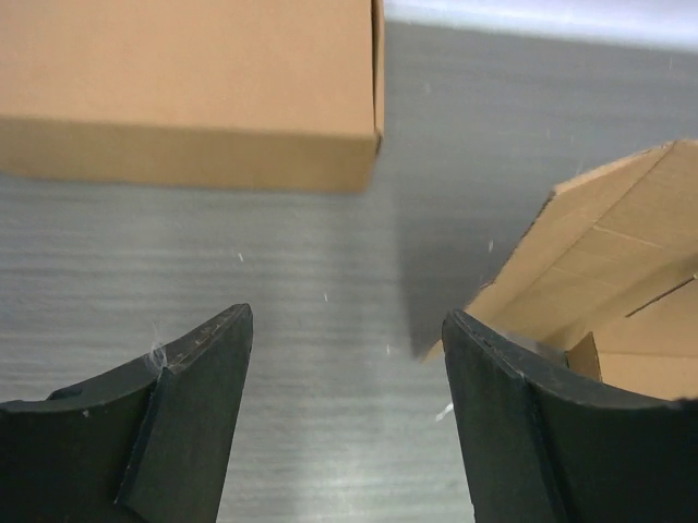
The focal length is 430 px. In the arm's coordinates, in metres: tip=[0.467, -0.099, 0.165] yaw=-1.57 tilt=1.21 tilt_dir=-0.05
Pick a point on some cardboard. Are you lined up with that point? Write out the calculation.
Cardboard: at (216, 93)
Spot straight below the gripper: (317, 357)
Error right in the image ≈ -0.071 m
Error up in the image ≈ 0.153 m
Image right, in the arm's axes = (cos(yaw), sin(yaw)) = (cos(-1.57), sin(-1.57)) = (0.001, -1.000)
Image up, in the arm's axes = (-sin(yaw), cos(yaw)) = (1.000, 0.001)
Move = error right · image right + error up · image up = -0.071 · (0.001, -1.000) + 0.153 · (1.000, 0.001) = (0.153, 0.071) m
Goal = tip + move = (0.467, -0.099) + (0.153, 0.071) = (0.620, -0.028) m
Distance to move = √(0.153² + 0.071²) = 0.169 m
Lined up (within 0.02 m)? 0.169 ≥ 0.02, so no
